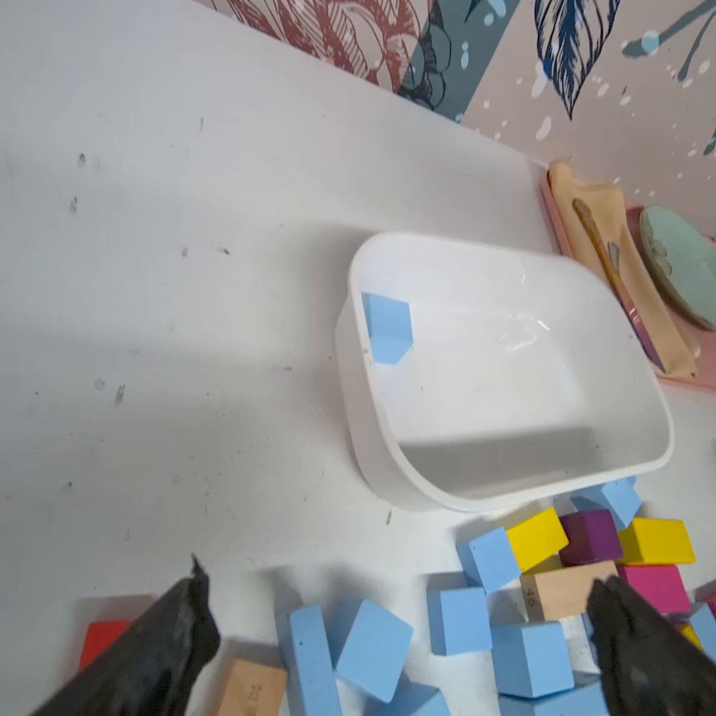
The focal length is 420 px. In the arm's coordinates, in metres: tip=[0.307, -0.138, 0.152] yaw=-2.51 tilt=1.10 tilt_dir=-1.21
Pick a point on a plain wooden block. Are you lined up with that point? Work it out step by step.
Plain wooden block: at (255, 685)
Where the gripper would land if it went straight down: (262, 620)
Error right in the image ≈ -0.003 m
Error up in the image ≈ -0.023 m
Image right, in the arm's axes = (cos(yaw), sin(yaw)) = (cos(-2.51), sin(-2.51)) = (-0.807, -0.590)
Image up, in the arm's axes = (-sin(yaw), cos(yaw)) = (0.590, -0.807)
Move = error right × image right + error up × image up = -0.003 × (-0.807, -0.590) + (-0.023) × (0.590, -0.807) = (-0.011, 0.020) m
Target = tip + move = (0.307, -0.138) + (-0.011, 0.020) = (0.296, -0.118) m
Distance to move = √((-0.011)² + 0.020²) = 0.023 m
Lined up (within 0.02 m)? 0.023 ≥ 0.02, so no
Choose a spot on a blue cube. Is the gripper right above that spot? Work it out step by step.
Blue cube: at (459, 622)
Where the gripper would land if it went straight down: (262, 620)
Error right in the image ≈ 0.101 m
Error up in the image ≈ -0.001 m
Image right, in the arm's axes = (cos(yaw), sin(yaw)) = (cos(-2.51), sin(-2.51)) = (-0.807, -0.590)
Image up, in the arm's axes = (-sin(yaw), cos(yaw)) = (0.590, -0.807)
Move = error right × image right + error up × image up = 0.101 × (-0.807, -0.590) + (-0.001) × (0.590, -0.807) = (-0.082, -0.059) m
Target = tip + move = (0.307, -0.138) + (-0.082, -0.059) = (0.225, -0.197) m
Distance to move = √((-0.082)² + (-0.059)²) = 0.101 m
Lined up (within 0.02 m)? 0.101 ≥ 0.02, so no
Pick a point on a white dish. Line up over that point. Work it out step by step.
White dish: at (518, 410)
Where the gripper would land if it went straight down: (262, 620)
Error right in the image ≈ 0.176 m
Error up in the image ≈ 0.137 m
Image right, in the arm's axes = (cos(yaw), sin(yaw)) = (cos(-2.51), sin(-2.51)) = (-0.807, -0.590)
Image up, in the arm's axes = (-sin(yaw), cos(yaw)) = (0.590, -0.807)
Move = error right × image right + error up × image up = 0.176 × (-0.807, -0.590) + 0.137 × (0.590, -0.807) = (-0.061, -0.214) m
Target = tip + move = (0.307, -0.138) + (-0.061, -0.214) = (0.246, -0.352) m
Distance to move = √((-0.061)² + (-0.214)²) = 0.223 m
Lined up already (within 0.02 m)? 0.223 ≥ 0.02, so no
